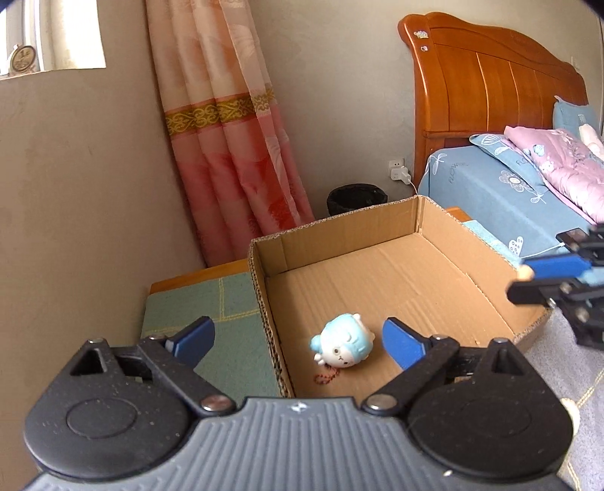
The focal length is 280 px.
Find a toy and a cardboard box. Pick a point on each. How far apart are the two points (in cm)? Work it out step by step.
Toy: at (344, 342), depth ≈ 23.5 cm
Cardboard box: at (403, 260), depth ≈ 36.3 cm
Offset in the image plane ≈ 12.3 cm
Depth offset = 36.3 − 23.5 = 12.8 cm
Distance = √(offset in the image plane² + depth offset²) = √(12.3² + 12.8²) = 17.8 cm
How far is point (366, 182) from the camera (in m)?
1.28
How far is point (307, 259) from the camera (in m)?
0.38
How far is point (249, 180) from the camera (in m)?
0.74
